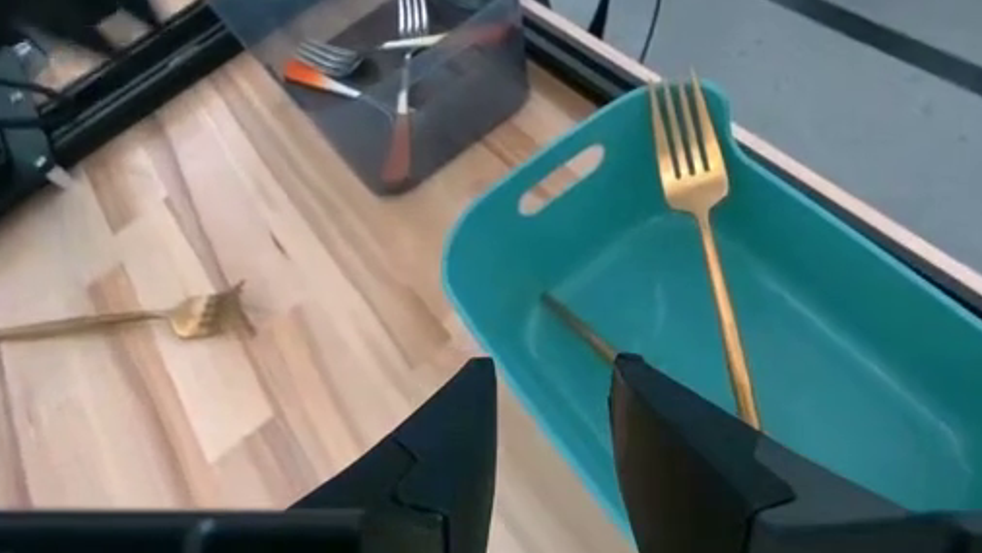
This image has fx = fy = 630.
1. If the gripper shifted slightly left, as seen from its camera, would its distance to the gold fork at (x=709, y=239) become smaller or larger?
larger
2. Of the right or left border of the picture, which does the gold fork at (x=709, y=239) sit away from?
left
